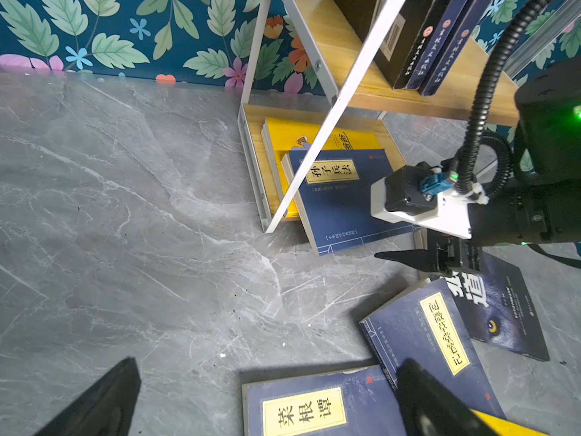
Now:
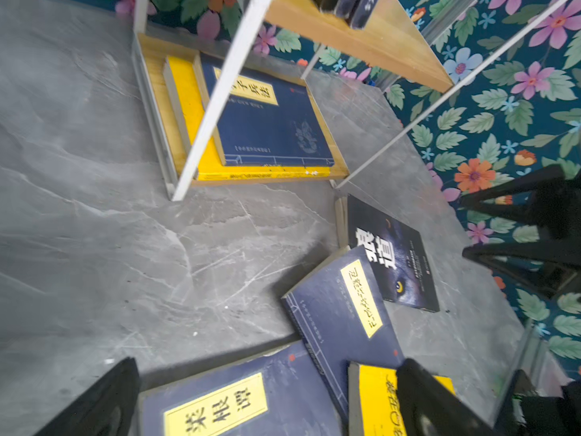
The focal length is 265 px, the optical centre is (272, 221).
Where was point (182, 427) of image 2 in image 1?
[276, 418]
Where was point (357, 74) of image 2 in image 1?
hidden
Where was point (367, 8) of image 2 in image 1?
[437, 80]
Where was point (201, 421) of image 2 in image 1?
[290, 417]
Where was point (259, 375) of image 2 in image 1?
[338, 389]
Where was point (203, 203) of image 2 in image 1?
[290, 234]
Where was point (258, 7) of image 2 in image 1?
[342, 101]
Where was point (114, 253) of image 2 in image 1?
[226, 273]
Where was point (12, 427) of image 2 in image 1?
[165, 391]
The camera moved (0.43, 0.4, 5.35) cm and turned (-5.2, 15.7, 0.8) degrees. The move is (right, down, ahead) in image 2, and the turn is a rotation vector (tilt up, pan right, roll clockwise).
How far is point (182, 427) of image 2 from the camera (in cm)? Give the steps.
Match in image 1: (276, 418)
Lens distortion: small, but non-square pixels can throw off triangulation
Estimated depth ≈ 19.9 cm
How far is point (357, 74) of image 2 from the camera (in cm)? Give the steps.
Match in image 1: hidden, so can't triangulate
Estimated depth ≈ 75.8 cm
